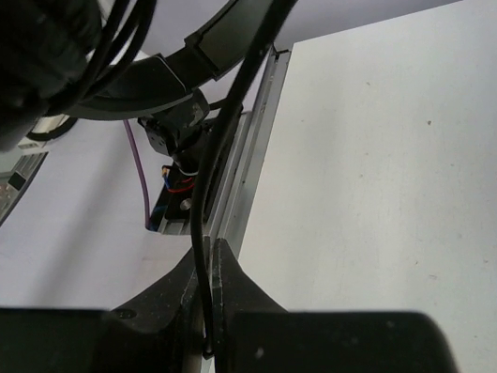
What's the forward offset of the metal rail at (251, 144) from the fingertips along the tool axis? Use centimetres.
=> 35.0 centimeters more.
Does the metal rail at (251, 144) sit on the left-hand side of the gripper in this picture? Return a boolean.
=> false
